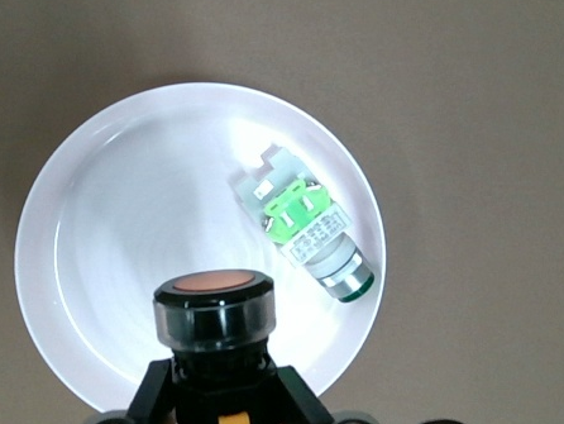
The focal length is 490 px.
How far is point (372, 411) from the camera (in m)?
0.29
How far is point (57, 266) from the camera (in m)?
0.25
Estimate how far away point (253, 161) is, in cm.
25.1
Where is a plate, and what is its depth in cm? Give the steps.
Position in the image: (133, 206)
Endpoints: (16, 257), (383, 227)
Apparent span = sqrt((383 - 16)^2 + (257 - 227)^2) = 368 px
Physical span ≈ 18.1 cm
Distance from the camera = focal length * physical span / apparent span = 490 * 18.1 / 368 = 24.1 cm
